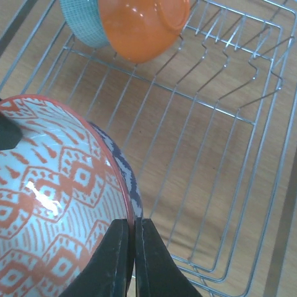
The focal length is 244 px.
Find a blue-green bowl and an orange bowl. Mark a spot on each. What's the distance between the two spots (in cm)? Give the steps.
Blue-green bowl: pixel (83, 21), depth ≈ 25.0 cm
Orange bowl: pixel (141, 25), depth ≈ 25.0 cm
Offset across the image ≈ 6.0 cm
Depth offset = 25.0 - 25.0 = 0.0 cm
Distance = √(offset across the image² + depth offset²) = √(6.0² + 0.0²) = 6.0 cm
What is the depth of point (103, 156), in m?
0.141
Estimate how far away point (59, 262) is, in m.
0.152
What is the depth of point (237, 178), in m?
0.326
